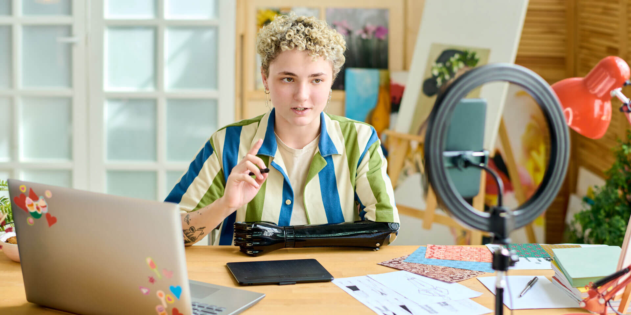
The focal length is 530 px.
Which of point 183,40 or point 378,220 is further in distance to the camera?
point 183,40

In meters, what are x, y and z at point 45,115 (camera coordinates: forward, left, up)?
(3.22, 1.63, 0.25)

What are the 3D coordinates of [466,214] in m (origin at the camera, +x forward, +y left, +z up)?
(0.72, -0.20, -0.08)

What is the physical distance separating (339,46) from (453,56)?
1.56m

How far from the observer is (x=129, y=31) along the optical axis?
10.4ft

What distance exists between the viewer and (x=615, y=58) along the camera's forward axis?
3.26 ft

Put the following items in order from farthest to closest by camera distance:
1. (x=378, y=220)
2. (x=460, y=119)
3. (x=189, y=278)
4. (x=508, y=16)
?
(x=508, y=16), (x=460, y=119), (x=378, y=220), (x=189, y=278)

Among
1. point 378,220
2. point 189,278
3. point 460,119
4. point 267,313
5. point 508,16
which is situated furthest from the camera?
point 508,16

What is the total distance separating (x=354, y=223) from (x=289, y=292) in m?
0.38

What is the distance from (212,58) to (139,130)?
62cm

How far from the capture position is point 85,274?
0.94 meters

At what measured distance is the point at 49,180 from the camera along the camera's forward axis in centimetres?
325

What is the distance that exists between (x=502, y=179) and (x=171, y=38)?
2.16 m

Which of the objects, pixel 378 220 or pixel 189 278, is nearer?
pixel 189 278

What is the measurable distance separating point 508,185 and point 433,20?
42.2 inches

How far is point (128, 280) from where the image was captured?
0.90 metres

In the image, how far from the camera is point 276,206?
5.12 feet

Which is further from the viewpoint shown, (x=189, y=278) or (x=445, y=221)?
(x=445, y=221)

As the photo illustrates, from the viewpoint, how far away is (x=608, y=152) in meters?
2.90

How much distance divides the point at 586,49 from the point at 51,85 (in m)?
3.19

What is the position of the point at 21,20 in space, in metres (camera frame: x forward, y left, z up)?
(3.13, 1.72, 0.80)

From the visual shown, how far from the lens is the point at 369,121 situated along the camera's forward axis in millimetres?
3213

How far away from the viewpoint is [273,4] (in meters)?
3.21
